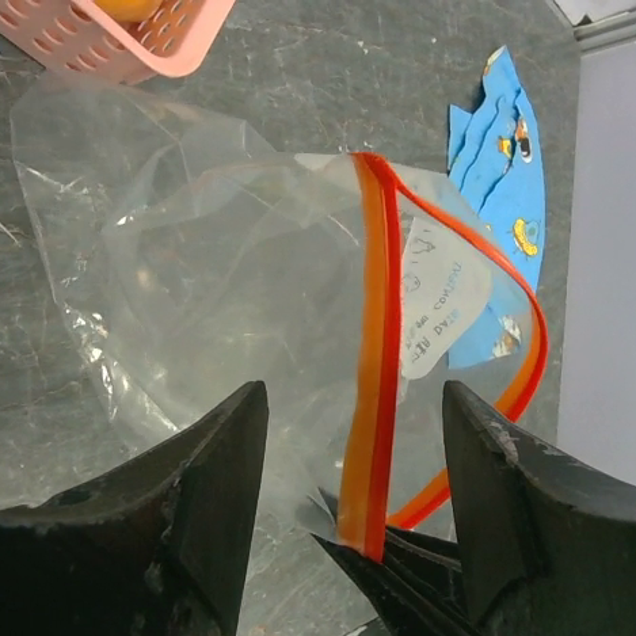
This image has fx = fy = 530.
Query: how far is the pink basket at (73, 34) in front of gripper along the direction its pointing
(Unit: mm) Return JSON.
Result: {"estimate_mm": 156}
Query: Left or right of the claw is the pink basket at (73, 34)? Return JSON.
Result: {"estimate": "left"}
